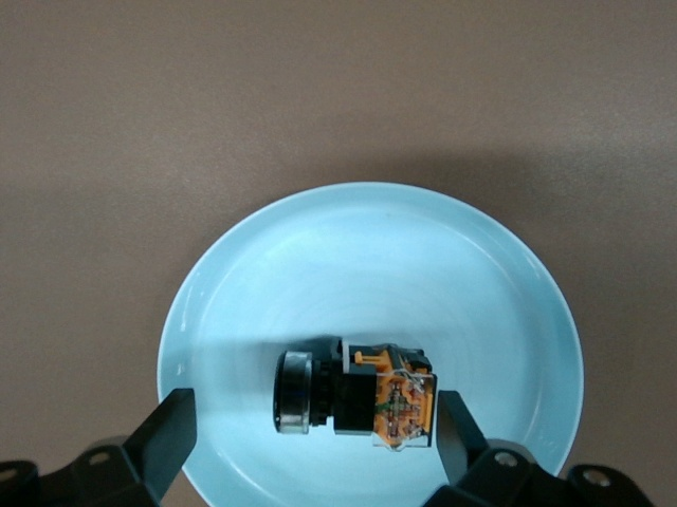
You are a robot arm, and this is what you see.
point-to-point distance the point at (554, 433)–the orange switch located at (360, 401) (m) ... 0.091
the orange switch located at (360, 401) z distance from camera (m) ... 0.168
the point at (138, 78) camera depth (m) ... 0.177
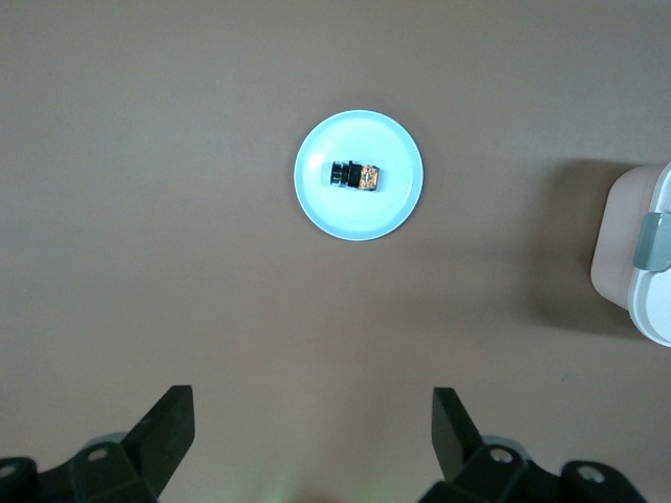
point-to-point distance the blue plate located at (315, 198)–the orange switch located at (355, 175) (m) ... 0.072
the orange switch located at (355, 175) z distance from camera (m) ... 0.578
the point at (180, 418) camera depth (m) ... 0.140
